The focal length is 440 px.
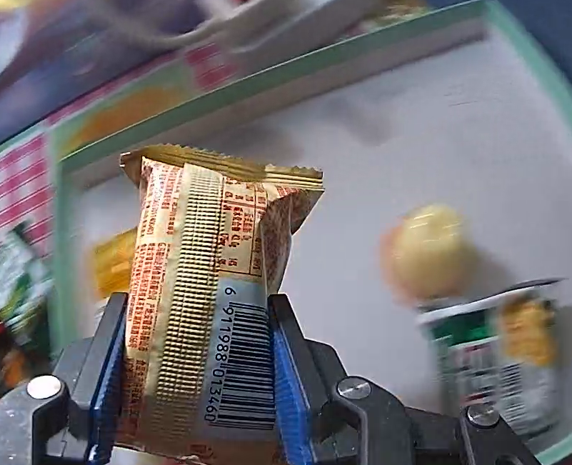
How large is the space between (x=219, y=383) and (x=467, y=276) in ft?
0.49

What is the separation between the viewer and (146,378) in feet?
0.31

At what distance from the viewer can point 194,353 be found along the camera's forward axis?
0.10 m

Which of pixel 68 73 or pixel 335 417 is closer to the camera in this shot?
pixel 335 417

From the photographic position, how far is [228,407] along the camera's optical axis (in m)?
0.10

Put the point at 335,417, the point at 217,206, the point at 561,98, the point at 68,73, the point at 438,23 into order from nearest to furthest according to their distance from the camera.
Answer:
the point at 335,417
the point at 217,206
the point at 561,98
the point at 438,23
the point at 68,73

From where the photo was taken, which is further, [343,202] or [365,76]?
[365,76]

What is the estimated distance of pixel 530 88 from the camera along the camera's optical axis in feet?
0.73

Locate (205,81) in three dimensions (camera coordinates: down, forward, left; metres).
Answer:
(-0.103, 0.282, 0.053)

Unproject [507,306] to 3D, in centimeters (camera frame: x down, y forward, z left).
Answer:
(3.3, 16.8, -9.5)

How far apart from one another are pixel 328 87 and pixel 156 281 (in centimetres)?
18.8

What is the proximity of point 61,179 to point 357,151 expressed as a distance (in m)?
0.18

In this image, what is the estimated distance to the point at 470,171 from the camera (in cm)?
22.0

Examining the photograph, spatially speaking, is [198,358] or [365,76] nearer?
[198,358]

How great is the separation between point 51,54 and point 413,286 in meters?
0.28

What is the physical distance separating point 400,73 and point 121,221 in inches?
7.60

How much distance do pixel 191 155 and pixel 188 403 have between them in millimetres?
70

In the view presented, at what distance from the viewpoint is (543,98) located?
0.22 meters

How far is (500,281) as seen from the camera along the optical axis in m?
0.20

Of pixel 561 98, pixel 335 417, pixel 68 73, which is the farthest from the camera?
pixel 68 73

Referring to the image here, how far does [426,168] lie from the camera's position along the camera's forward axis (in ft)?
0.74

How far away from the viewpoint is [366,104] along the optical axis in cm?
24.6

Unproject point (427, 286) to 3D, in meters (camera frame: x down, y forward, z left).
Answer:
(0.024, 0.186, -0.063)
